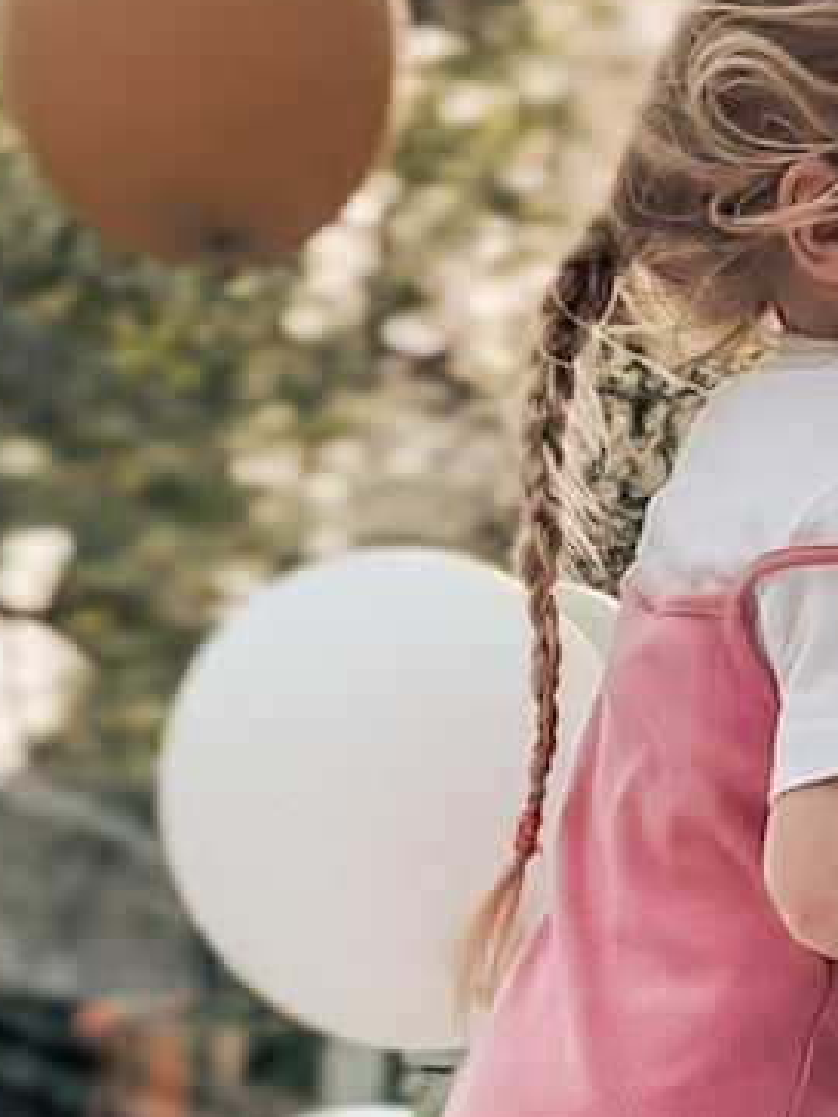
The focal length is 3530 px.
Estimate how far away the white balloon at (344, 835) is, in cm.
201.4
